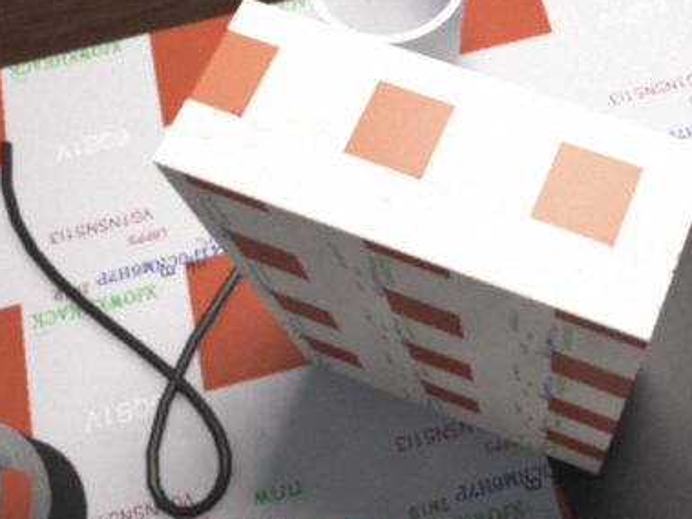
What's the distance from my viewpoint to the box at (x=437, y=225) in centimeters?

27.9

In this picture, how far from the camera is pixel (x=307, y=298) in centimeters?

38.1

Please tell me the depth of pixel (x=420, y=17) as seen from the camera. Use centimeters.

54.8

For my depth test, please say which of pixel (x=199, y=190) and pixel (x=422, y=432) is the farther object.

pixel (x=422, y=432)

Please report the distance between the lens and pixel (x=649, y=220). Use centimeters.

26.8

Depth reading at pixel (x=587, y=516) in centimeters?

45.1

